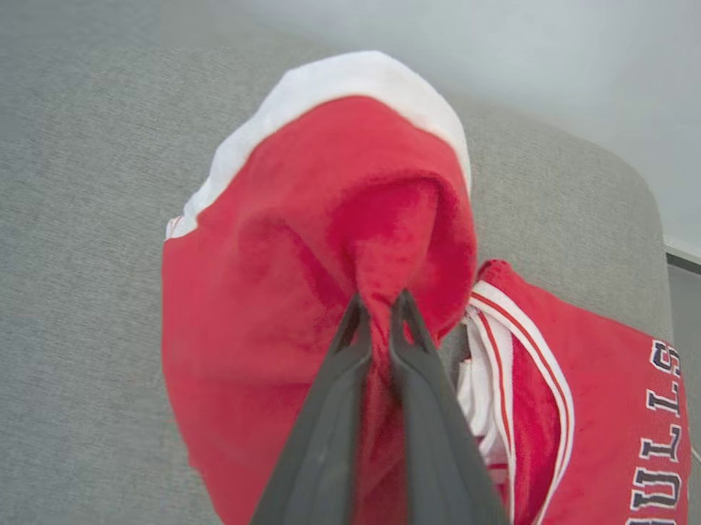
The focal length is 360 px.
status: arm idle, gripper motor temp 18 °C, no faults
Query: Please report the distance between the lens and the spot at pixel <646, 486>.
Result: 193 mm
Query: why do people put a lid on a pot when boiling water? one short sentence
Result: The lid traps heat so the water boils faster.
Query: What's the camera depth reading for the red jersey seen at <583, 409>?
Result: 196 mm
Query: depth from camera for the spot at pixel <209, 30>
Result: 304 mm
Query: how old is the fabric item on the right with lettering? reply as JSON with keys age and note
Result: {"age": null, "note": "can't tell the age from a photo"}
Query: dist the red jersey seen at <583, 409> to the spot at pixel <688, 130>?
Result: 467 mm
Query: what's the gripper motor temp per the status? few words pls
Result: 18 °C
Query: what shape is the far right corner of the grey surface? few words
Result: rounded corner
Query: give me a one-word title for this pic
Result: Laundry
